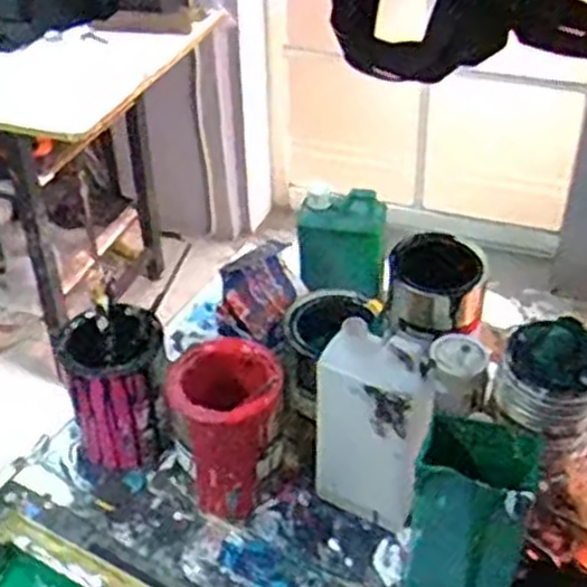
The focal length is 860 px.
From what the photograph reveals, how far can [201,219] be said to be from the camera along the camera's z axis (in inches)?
106.19

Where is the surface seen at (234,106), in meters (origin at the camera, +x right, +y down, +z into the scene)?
(-0.177, -0.559, 2.548)

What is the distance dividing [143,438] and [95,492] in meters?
0.075

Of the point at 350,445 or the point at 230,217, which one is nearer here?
the point at 350,445

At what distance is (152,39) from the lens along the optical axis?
6.936 feet

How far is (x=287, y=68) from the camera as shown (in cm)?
256.5

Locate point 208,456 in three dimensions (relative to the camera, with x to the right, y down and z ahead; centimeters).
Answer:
(-8.4, 16.2, 85.7)

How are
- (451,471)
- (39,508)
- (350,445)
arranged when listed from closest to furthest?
1. (451,471)
2. (350,445)
3. (39,508)

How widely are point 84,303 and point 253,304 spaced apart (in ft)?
4.523

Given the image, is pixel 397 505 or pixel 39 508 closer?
pixel 397 505

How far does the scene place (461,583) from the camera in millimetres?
766

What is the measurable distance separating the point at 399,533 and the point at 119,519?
291 millimetres

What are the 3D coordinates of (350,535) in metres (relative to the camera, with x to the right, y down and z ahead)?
(0.057, 0.241, 0.868)

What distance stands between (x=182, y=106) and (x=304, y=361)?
5.568ft

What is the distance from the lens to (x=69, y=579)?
2.709 feet

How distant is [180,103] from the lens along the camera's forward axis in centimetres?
244.4

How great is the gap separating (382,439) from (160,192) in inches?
74.43

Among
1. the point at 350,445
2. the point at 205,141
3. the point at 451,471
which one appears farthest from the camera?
the point at 205,141

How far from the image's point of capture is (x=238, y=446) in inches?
33.92

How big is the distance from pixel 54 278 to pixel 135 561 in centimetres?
136.0

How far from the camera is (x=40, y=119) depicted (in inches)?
71.65

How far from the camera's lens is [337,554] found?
2.797ft

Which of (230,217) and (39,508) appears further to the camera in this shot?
(230,217)
